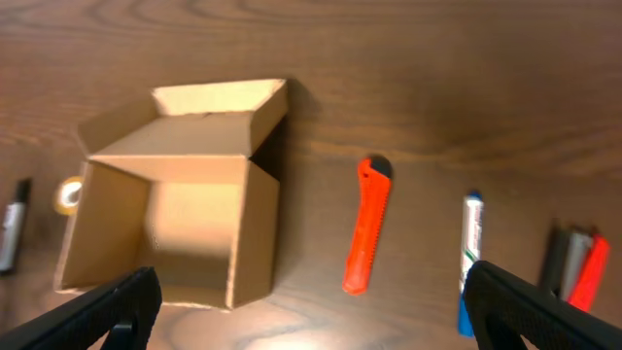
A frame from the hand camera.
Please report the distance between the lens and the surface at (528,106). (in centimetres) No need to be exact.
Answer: 35 cm, roughly.
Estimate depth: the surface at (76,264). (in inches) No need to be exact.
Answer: Somewhere near 13 in.
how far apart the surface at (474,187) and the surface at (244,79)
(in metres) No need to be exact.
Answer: ~0.32 m
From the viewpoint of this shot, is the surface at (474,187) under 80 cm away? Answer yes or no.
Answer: Yes
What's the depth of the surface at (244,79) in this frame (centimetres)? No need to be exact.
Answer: Somewhere near 44 cm.
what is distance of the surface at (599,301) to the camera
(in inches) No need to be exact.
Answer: It's about 11 in away.
